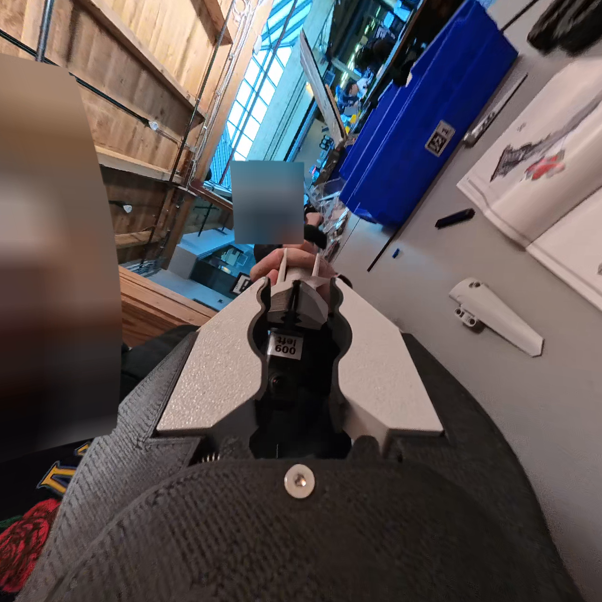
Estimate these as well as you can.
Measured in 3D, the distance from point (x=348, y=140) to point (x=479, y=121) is 109 centimetres.
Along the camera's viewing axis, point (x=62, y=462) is 22 centimetres out.
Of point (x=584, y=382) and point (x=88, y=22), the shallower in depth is point (x=584, y=382).
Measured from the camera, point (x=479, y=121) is 37 centimetres away.
